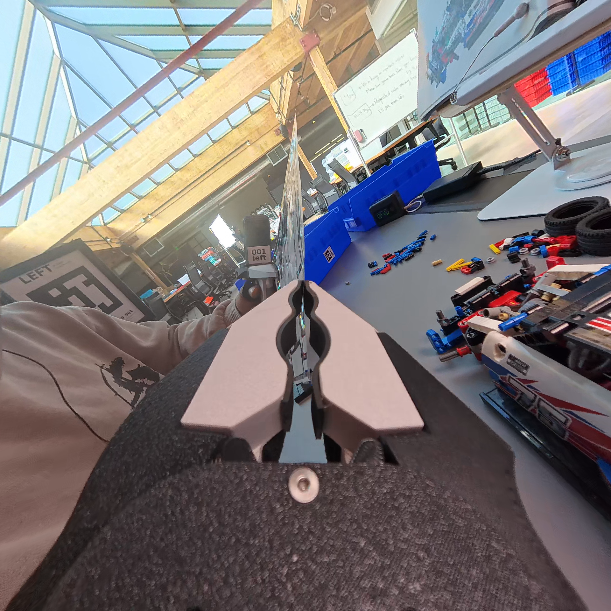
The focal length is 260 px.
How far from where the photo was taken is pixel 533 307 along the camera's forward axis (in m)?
0.150

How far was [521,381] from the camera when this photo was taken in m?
0.134

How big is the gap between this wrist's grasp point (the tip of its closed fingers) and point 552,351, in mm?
131

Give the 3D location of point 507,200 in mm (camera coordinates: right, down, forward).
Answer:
(297, -155, 377)

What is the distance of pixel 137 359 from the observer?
44.4 cm

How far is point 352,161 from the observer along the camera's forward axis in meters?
4.313

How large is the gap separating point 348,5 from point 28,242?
282.97 inches

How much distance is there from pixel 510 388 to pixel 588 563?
0.236ft

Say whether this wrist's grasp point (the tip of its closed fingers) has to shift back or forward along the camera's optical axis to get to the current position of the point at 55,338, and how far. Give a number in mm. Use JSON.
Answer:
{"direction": "forward", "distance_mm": 217}

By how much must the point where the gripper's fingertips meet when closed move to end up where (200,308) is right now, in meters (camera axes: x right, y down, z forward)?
(-1.988, 0.072, 4.692)

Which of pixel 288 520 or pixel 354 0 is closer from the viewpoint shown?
pixel 288 520

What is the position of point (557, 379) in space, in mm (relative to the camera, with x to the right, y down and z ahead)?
(114, 34, 116)

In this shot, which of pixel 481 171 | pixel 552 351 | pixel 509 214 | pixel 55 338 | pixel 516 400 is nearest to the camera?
pixel 552 351

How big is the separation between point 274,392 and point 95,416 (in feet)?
1.157

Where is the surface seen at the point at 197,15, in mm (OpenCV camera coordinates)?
(-2078, -5601, 4944)

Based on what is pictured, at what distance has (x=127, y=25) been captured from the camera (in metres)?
4.751

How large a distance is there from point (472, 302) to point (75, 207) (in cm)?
660.8

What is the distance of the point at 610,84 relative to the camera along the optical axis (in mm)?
2638

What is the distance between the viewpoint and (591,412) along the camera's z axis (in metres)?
0.103

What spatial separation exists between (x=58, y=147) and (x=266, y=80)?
418.2 cm

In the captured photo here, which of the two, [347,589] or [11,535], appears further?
[11,535]

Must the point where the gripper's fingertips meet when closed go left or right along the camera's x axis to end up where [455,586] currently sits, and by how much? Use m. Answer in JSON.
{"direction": "right", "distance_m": 0.022}

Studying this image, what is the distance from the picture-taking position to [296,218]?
15.9 cm

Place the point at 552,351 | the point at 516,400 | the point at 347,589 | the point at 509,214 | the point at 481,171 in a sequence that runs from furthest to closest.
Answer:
the point at 481,171 → the point at 509,214 → the point at 516,400 → the point at 552,351 → the point at 347,589

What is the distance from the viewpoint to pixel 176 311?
4.793 meters

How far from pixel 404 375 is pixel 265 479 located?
0.048 m

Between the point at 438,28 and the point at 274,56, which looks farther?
the point at 274,56
